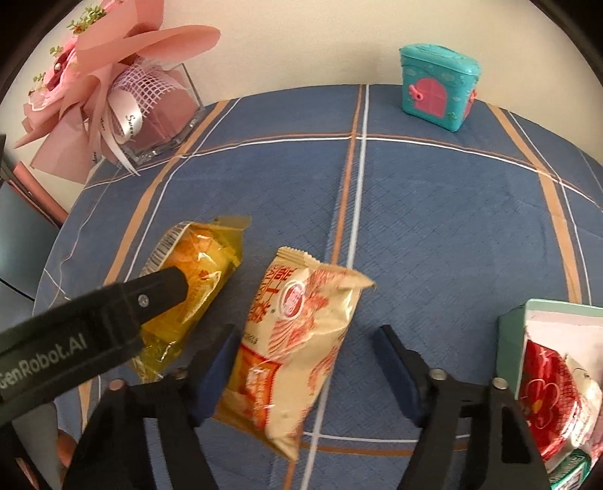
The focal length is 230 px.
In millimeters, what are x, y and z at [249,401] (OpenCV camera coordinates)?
(-24, 58, 84)

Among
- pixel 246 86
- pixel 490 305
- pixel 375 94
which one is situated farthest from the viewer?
pixel 246 86

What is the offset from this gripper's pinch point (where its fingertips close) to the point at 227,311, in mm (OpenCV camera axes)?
(-51, -7, 10)

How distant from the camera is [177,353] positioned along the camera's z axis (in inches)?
4.44

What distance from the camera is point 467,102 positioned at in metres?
0.143

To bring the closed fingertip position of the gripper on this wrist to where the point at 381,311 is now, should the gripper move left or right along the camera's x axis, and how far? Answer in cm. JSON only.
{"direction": "right", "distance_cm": 4.1}

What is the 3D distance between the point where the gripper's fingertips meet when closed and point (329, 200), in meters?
0.089

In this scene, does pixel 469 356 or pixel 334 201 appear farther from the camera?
pixel 334 201

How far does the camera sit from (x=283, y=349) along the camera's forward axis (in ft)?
0.286

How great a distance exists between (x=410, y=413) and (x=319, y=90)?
35.2 cm

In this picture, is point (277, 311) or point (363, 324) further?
point (363, 324)

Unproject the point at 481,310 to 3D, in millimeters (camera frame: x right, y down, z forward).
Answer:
(105, 26, 107)

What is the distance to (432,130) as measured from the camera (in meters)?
0.179

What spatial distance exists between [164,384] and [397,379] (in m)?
0.090

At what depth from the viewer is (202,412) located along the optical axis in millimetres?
62

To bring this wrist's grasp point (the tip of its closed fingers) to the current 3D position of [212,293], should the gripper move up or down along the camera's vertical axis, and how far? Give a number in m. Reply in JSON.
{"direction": "up", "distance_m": 0.021}

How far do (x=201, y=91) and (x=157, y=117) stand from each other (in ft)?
0.413

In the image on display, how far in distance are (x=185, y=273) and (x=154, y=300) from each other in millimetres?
28

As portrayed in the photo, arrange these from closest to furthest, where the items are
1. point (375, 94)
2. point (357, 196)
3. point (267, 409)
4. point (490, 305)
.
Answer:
point (267, 409)
point (490, 305)
point (357, 196)
point (375, 94)

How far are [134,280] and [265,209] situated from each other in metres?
0.109

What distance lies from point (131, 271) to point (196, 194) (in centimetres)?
9.8

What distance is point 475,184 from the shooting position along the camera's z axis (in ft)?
0.464

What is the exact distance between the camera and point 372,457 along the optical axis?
0.087 m

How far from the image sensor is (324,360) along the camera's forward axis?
9.2cm

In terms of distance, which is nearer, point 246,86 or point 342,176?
point 342,176

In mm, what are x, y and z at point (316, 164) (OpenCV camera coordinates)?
(9, -83, 177)

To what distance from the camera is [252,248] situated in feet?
0.509
